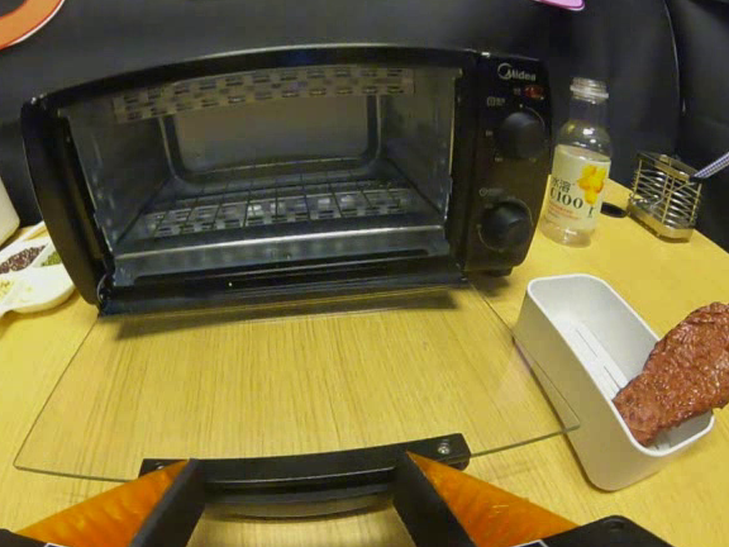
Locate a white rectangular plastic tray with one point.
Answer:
[572, 334]

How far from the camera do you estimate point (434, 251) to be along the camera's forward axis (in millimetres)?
289

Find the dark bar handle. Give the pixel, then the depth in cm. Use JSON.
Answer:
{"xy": [306, 462], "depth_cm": 13.9}

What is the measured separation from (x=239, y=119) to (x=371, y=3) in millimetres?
273

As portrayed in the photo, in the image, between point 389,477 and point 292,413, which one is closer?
point 389,477

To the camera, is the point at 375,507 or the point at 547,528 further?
the point at 375,507

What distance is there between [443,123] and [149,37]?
16.40 inches

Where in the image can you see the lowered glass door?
[281, 380]

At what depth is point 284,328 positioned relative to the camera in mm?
268

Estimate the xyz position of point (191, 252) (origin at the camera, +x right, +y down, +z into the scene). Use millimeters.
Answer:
(-123, -19, 272)

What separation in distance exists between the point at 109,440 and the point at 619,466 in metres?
0.26

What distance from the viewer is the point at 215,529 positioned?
0.14 metres

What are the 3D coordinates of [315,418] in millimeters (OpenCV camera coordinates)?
(-24, 88, 202)

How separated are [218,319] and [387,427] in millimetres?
151

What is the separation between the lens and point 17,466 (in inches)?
5.47

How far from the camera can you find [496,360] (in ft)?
0.80

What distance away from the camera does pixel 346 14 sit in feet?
1.44

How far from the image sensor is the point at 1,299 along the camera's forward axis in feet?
0.83

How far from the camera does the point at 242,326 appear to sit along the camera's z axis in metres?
0.27

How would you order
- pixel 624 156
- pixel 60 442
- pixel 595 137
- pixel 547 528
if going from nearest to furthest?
1. pixel 547 528
2. pixel 60 442
3. pixel 595 137
4. pixel 624 156
